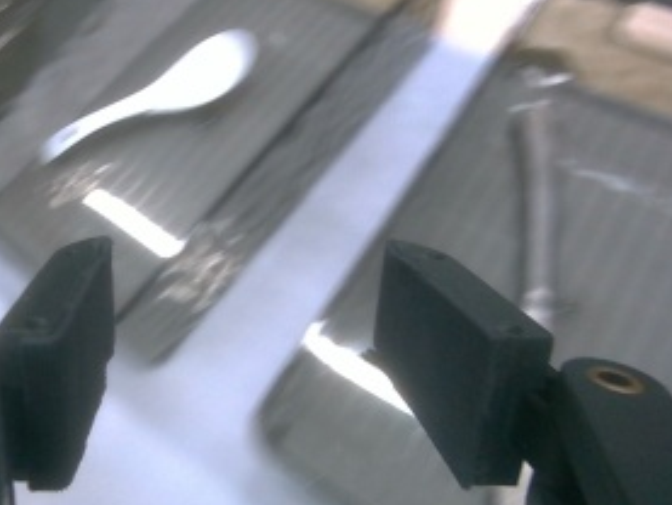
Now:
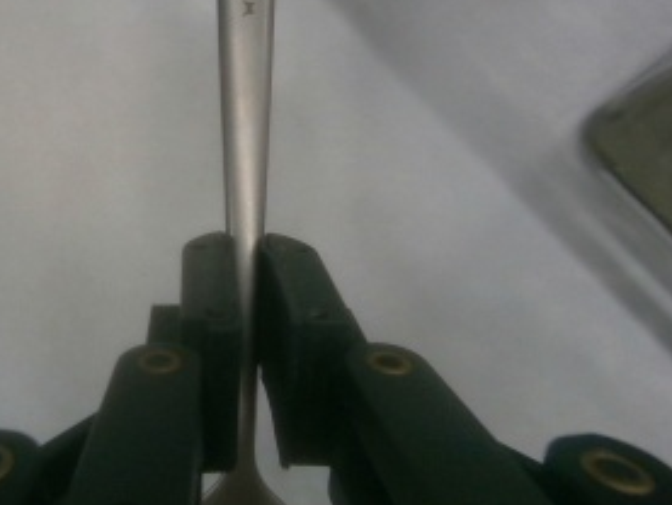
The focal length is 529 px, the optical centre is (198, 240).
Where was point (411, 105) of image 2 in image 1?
[162, 449]
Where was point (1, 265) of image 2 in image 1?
out of view
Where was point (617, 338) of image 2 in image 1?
out of view
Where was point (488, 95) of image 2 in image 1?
[208, 430]
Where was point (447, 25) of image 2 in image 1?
[175, 388]
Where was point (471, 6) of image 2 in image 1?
[188, 371]
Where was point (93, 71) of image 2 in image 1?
out of view
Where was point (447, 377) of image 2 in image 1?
out of view
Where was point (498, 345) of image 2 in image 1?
out of view
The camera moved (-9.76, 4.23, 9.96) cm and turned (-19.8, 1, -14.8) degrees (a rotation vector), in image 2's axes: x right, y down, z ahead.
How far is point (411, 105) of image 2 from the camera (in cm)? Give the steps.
Match in image 1: (162, 449)
Lens distortion: small
Without the rotation = (162, 449) rotated by (19.8, -1, 14.8) degrees = (129, 242)
Disparity in x = 129 - 411 = -282 px
Pixels from centre = 129 - 198 = -69 px
Depth = (focal length * move right - pixels from centre * move ahead) / disparity = (529 * (-9.76) - (-69) * 9.96) / (-282) = (-5163.04 - (-687.24)) / (-282) = -4475.8 / (-282) = 15.9 cm
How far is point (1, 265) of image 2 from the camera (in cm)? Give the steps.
Match in image 1: out of view, so can't triangulate
Estimated depth: about 16.1 cm
